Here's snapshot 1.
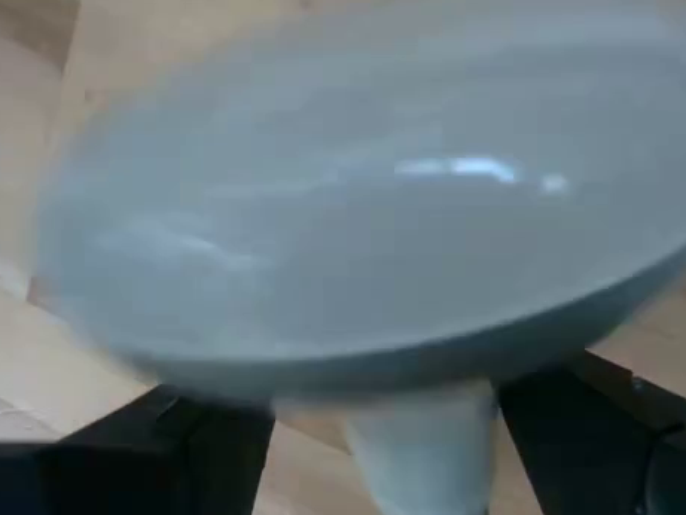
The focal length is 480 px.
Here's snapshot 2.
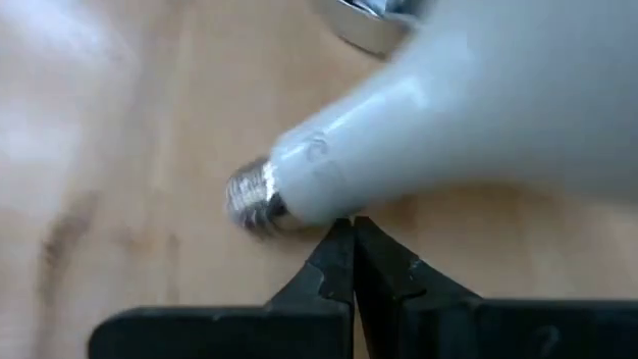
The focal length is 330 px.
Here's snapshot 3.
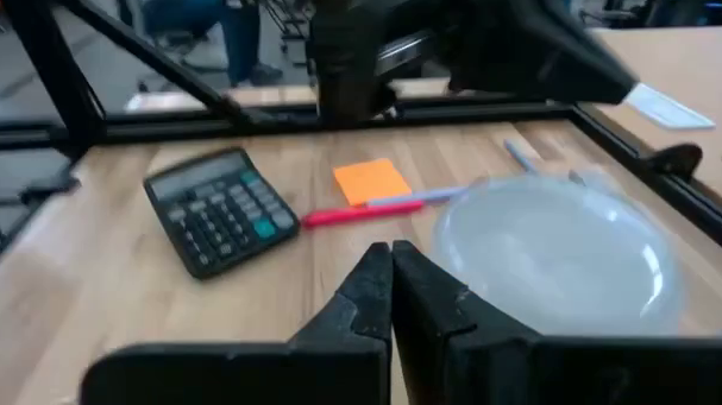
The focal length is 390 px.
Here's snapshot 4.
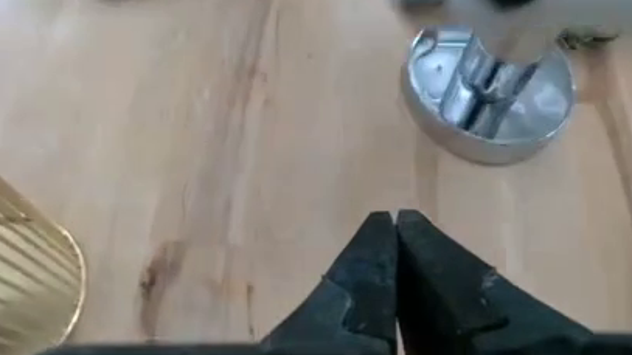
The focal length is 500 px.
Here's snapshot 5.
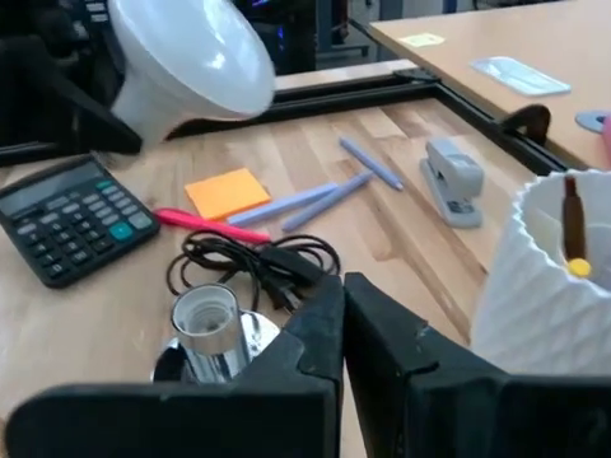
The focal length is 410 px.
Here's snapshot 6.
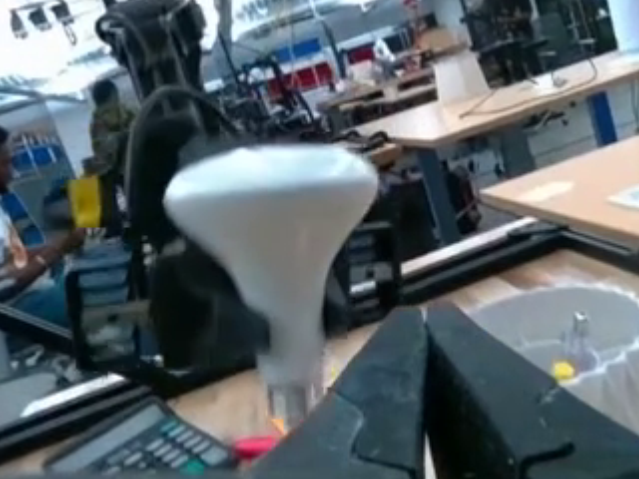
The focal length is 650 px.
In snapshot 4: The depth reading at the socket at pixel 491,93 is 0.257 meters.
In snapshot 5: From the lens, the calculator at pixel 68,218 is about 0.409 meters away.
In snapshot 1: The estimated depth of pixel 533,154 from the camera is 0.112 meters.
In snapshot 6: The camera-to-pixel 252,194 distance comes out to 0.247 meters.
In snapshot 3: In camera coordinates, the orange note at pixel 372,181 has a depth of 0.461 meters.
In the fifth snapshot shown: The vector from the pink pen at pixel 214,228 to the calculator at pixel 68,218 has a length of 0.146 meters.
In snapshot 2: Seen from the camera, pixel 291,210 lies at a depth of 0.104 meters.
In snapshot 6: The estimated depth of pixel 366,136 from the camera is 2.599 meters.
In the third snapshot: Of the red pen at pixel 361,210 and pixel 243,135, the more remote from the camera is pixel 243,135.
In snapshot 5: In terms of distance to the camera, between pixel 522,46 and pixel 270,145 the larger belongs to pixel 522,46.
